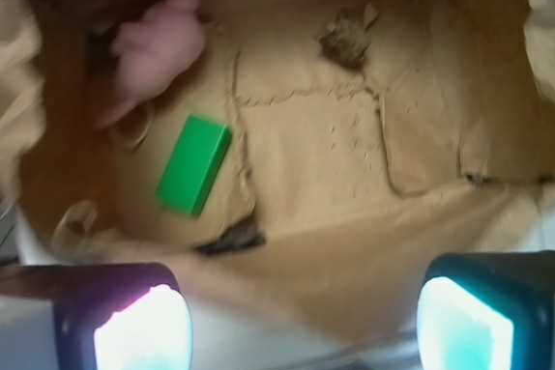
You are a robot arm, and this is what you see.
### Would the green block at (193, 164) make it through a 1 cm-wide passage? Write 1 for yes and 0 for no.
0

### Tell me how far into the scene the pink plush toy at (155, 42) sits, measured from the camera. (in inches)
The depth is 8.0 in.

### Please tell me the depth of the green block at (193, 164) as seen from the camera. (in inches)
The depth is 8.4 in.

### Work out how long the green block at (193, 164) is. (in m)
I make the green block at (193, 164) about 0.068 m.

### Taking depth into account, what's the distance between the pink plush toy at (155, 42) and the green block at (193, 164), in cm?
Roughly 8.4 cm in a straight line.

